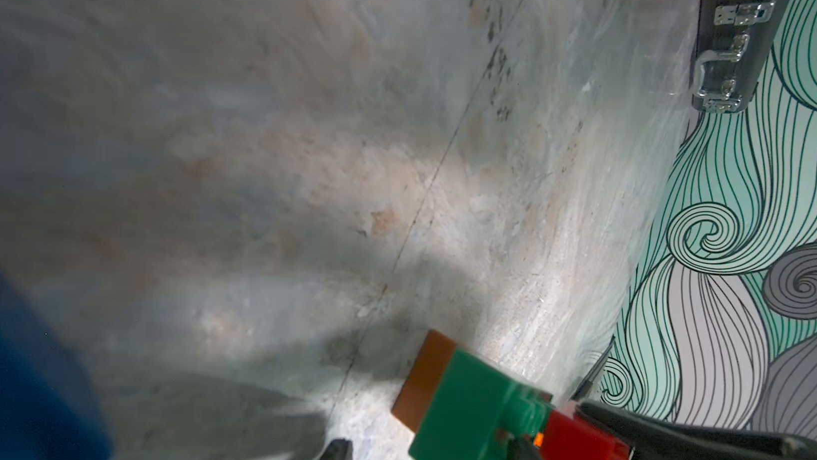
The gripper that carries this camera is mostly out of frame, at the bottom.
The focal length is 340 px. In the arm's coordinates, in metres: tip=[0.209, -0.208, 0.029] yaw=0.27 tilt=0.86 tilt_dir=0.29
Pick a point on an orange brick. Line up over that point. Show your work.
Orange brick: pixel (423, 375)
Where the gripper would land: (425, 450)
Gap right in the image ≈ 0.019 m
Gap up in the image ≈ 0.002 m
Image right, in the arm's axes = (cos(yaw), sin(yaw)) = (cos(0.27), sin(0.27)) = (0.964, 0.267)
Image up, in the arm's axes = (-sin(yaw), cos(yaw)) = (-0.267, 0.964)
Move = gap right · image right + gap up · image up = 0.019 · (0.964, 0.267) + 0.002 · (-0.267, 0.964) = (0.018, 0.007) m
Goal = tip + move = (0.209, -0.208) + (0.018, 0.007) = (0.227, -0.201) m
Distance to move = √(0.018² + 0.007²) = 0.019 m
Lined up to begin with (within 0.02 m)? 0.019 < 0.02, so yes
